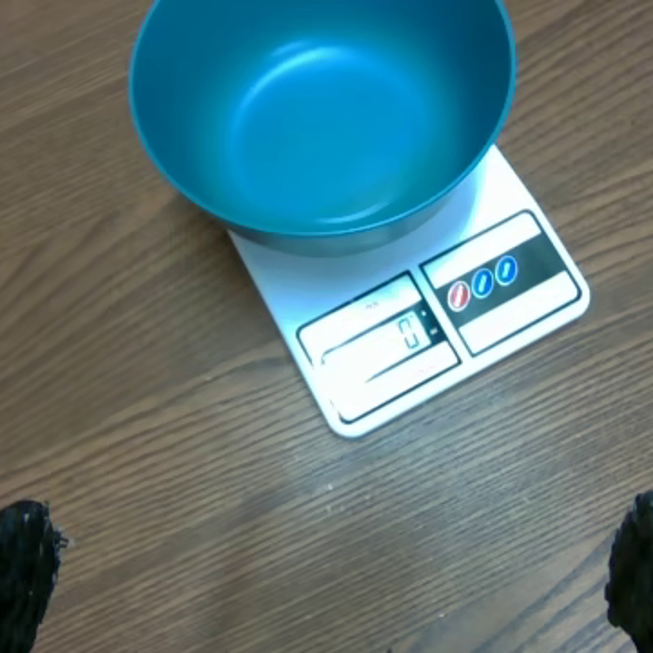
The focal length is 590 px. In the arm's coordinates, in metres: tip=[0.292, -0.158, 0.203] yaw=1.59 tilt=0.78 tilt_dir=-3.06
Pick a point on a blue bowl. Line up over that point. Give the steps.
Blue bowl: pixel (318, 106)
Where the gripper would land: (367, 528)
Error right in the picture ≈ -0.023 m
Error up in the picture ≈ 0.214 m
Picture right, in the arm's axes = (cos(yaw), sin(yaw)) = (cos(1.59), sin(1.59)) = (-0.019, 1.000)
Picture up, in the arm's axes = (-sin(yaw), cos(yaw)) = (-1.000, -0.019)
Move = error right * picture right + error up * picture up = -0.023 * (-0.019, 1.000) + 0.214 * (-1.000, -0.019) = (-0.214, -0.027) m
New position = tip + move = (0.292, -0.158) + (-0.214, -0.027) = (0.078, -0.185) m
Length of the move = sqrt((-0.214)^2 + (-0.027)^2) = 0.216 m
Lined up to begin with (within 0.02 m)? 0.216 >= 0.02, so no
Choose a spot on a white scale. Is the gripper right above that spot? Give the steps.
White scale: pixel (399, 316)
Where the gripper would land: (367, 528)
Error right in the picture ≈ 0.018 m
Error up in the picture ≈ 0.103 m
Picture right, in the arm's axes = (cos(yaw), sin(yaw)) = (cos(1.59), sin(1.59)) = (-0.019, 1.000)
Picture up, in the arm's axes = (-sin(yaw), cos(yaw)) = (-1.000, -0.019)
Move = error right * picture right + error up * picture up = 0.018 * (-0.019, 1.000) + 0.103 * (-1.000, -0.019) = (-0.103, 0.016) m
New position = tip + move = (0.292, -0.158) + (-0.103, 0.016) = (0.189, -0.142) m
Length of the move = sqrt((-0.103)^2 + 0.016^2) = 0.104 m
Lined up (within 0.02 m)? 0.104 >= 0.02, so no
